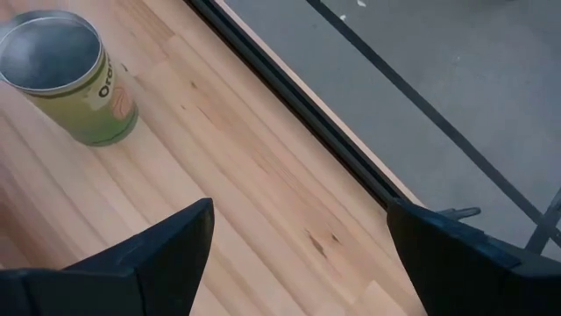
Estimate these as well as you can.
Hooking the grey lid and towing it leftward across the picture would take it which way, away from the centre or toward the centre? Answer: Away from the centre
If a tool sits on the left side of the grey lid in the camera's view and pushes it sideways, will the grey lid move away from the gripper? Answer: No
